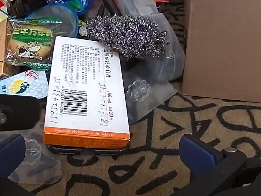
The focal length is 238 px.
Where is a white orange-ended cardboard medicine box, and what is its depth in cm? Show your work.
Position in the image: (85, 91)
Endpoints: (48, 91), (125, 100)
Size in the image = √((125 - 48)² + (100 - 91)²) = 78 px
True size ≈ 6.7 cm
Depth = focal length · true size / size in the image = 238 · 6.7 / 78 = 20.4 cm
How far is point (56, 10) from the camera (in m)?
0.32
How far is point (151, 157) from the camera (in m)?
0.18
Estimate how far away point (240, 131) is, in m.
0.18
